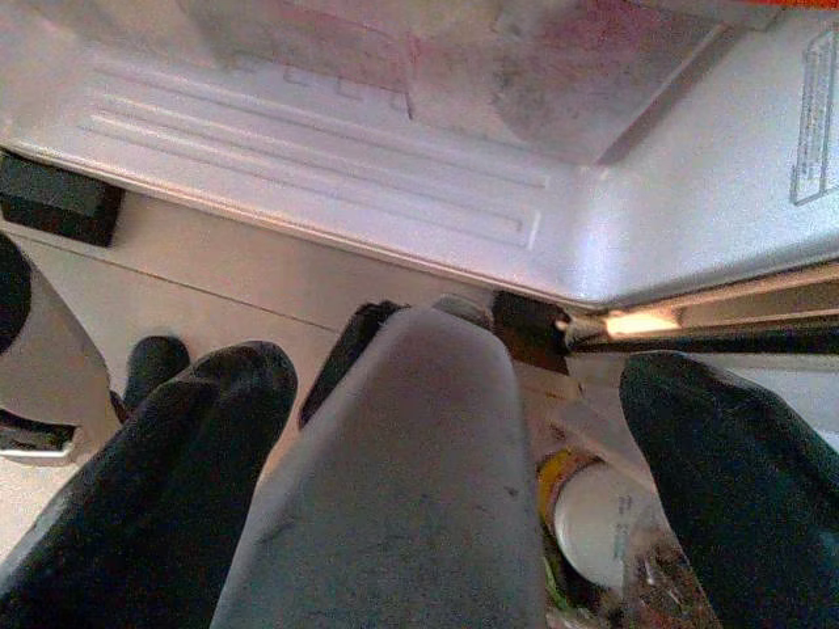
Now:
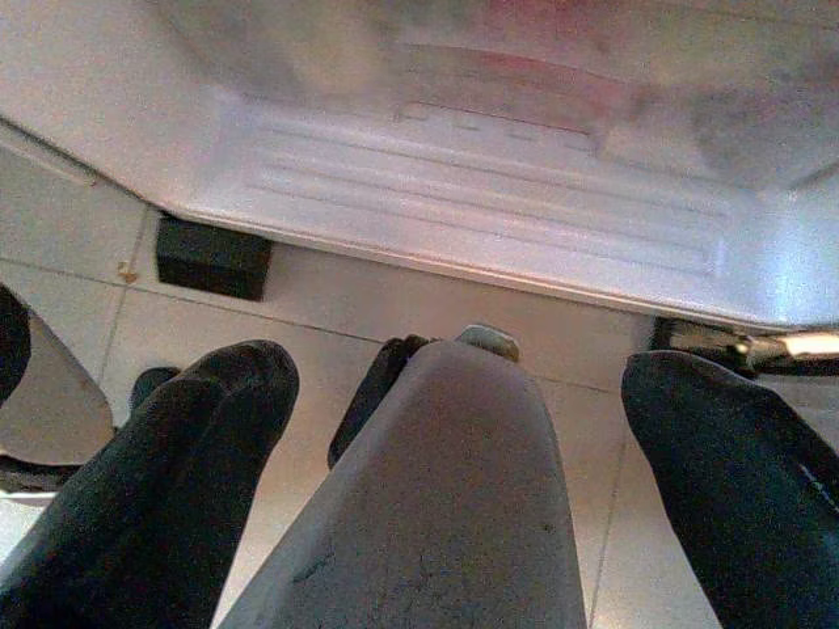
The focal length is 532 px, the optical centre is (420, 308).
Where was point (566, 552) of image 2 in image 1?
on the gripper
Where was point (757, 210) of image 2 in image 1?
[573, 185]
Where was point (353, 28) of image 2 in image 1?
out of view
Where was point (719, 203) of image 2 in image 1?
[539, 176]
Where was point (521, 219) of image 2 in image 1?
[345, 179]
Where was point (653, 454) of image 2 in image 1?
on the gripper
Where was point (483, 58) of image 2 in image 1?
[286, 8]
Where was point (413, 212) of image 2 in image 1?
[241, 165]
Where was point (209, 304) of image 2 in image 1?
[65, 248]
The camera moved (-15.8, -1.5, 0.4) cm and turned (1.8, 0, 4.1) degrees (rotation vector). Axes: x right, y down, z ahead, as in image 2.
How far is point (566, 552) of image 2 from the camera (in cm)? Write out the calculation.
Same point in image 1: it moves with the camera, so can't triangulate
Depth by eye ≈ 9.2 cm
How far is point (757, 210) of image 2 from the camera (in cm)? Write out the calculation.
Same point in image 1: (573, 185)
Lens distortion: small
With the camera's turn undone = (573, 185) rotated by (-1.8, 0, -4.1) degrees = (563, 192)
Parallax in x = 563 - 757 = -194 px
Pixels from centre = 563 - 420 = 143 px
Depth = (focal length * move right - pixels from centre * move ahead) / parallax = (532 * (-15.8) - 143 * 0.4) / (-194) = (-8405.6 - 57.2) / (-194) = -8462.8 / (-194) = 43.6 cm
